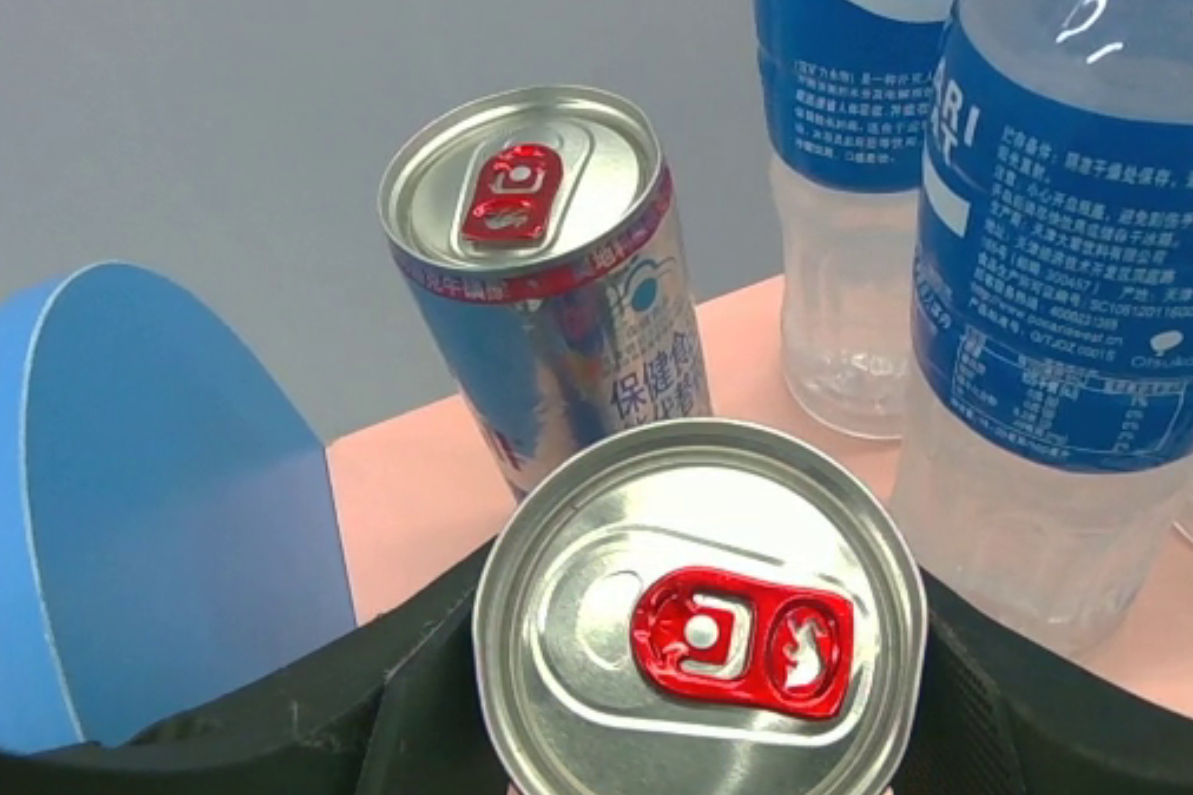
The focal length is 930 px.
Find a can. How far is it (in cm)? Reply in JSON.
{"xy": [699, 633], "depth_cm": 10.4}
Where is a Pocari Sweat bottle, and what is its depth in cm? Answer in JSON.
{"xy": [1175, 79], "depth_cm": 11.0}
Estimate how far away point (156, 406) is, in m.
0.19
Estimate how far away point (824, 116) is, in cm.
19.7
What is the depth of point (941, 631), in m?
0.10
